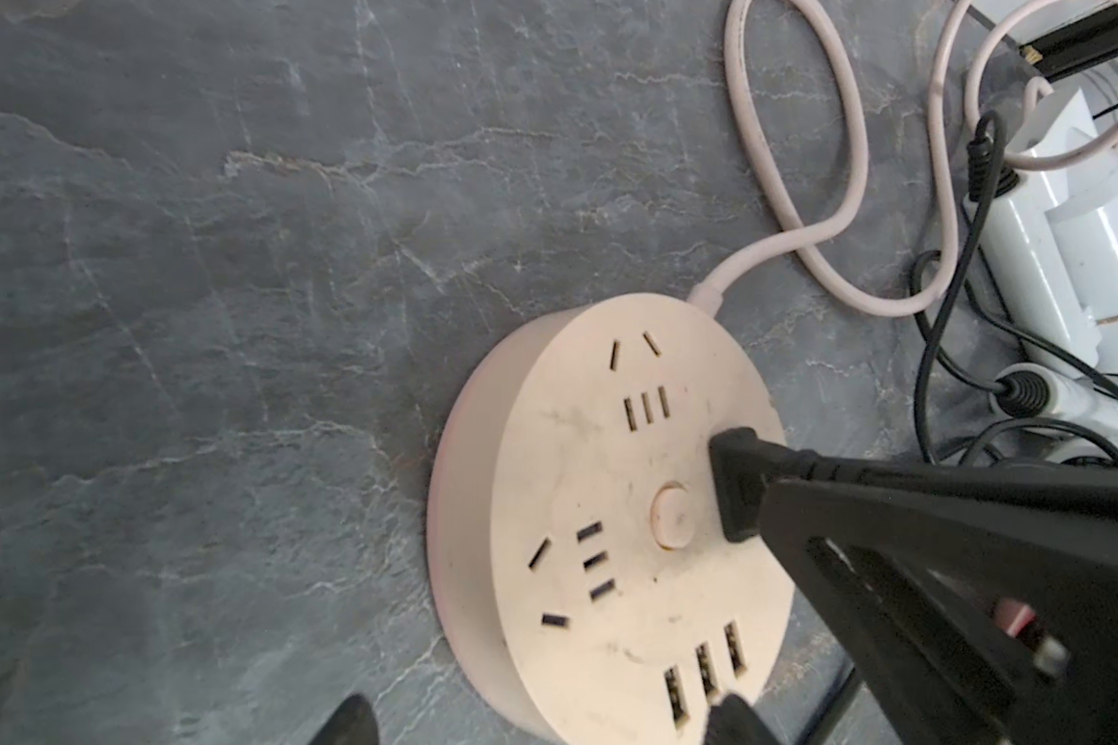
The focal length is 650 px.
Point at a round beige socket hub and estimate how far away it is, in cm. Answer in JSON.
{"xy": [607, 614], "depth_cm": 14.7}
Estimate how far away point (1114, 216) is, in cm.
36.5
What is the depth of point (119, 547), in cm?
11.8
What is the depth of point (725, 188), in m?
0.243
